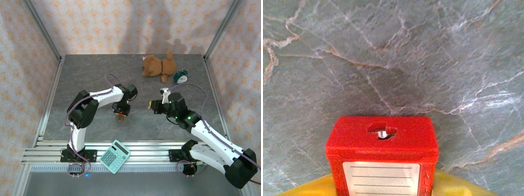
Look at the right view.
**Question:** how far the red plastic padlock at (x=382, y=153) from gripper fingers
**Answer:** Right now, the red plastic padlock at (x=382, y=153) is 39 millimetres from the gripper tips.

